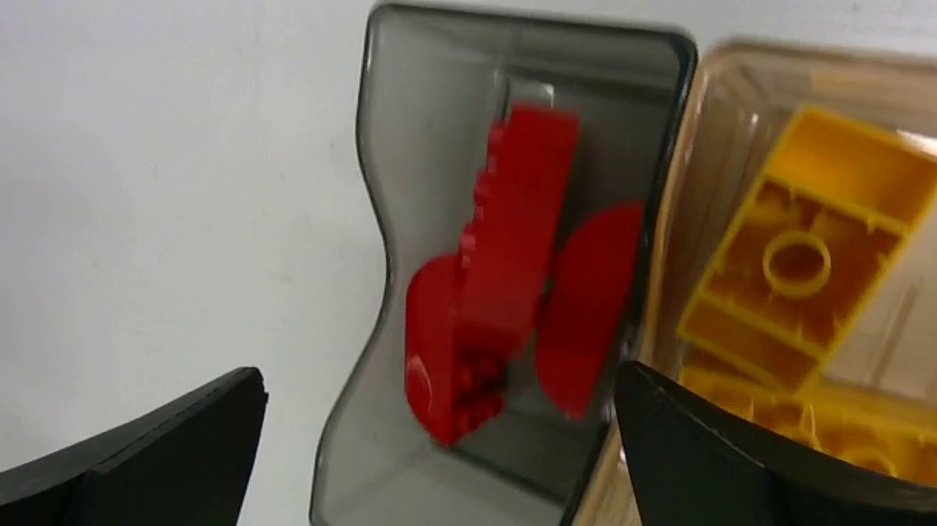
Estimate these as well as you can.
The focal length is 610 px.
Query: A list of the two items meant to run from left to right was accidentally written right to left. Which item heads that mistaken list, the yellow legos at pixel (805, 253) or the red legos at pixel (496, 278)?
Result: the yellow legos
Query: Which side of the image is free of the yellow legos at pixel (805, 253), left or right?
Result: left
